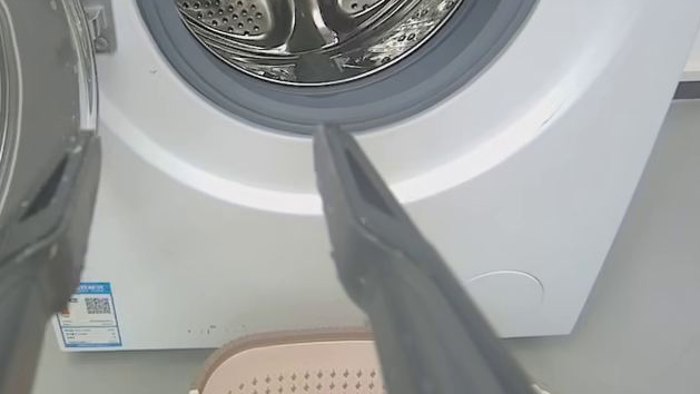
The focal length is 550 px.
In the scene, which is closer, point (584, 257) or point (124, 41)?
point (124, 41)

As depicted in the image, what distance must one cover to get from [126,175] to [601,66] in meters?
0.43

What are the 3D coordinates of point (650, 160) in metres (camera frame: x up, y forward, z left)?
(0.071, 1.120, -0.528)

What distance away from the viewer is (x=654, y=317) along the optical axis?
2.724 ft

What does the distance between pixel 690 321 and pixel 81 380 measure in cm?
77.1

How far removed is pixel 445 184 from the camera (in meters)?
0.56

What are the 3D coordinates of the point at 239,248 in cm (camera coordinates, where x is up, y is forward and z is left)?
(-5.5, 56.7, 11.3)

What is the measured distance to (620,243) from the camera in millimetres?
936

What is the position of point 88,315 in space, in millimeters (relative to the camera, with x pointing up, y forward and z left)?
(-138, 592, 291)

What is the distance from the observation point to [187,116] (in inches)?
18.99

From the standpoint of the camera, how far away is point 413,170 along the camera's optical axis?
0.56 metres

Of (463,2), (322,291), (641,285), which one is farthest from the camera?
(641,285)

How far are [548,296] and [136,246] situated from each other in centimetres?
45.9

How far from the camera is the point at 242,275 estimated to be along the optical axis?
592mm

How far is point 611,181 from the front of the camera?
1.969 ft

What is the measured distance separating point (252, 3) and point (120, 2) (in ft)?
1.34

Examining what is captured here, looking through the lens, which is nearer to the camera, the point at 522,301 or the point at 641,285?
the point at 522,301

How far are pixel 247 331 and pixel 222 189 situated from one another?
20.2 cm

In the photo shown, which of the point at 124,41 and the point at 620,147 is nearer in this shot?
the point at 124,41

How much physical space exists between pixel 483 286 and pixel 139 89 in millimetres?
425

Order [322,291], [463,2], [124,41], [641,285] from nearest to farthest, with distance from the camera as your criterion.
1. [124,41]
2. [463,2]
3. [322,291]
4. [641,285]

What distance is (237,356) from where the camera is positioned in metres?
0.53

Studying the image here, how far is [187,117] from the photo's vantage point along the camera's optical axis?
48.3cm
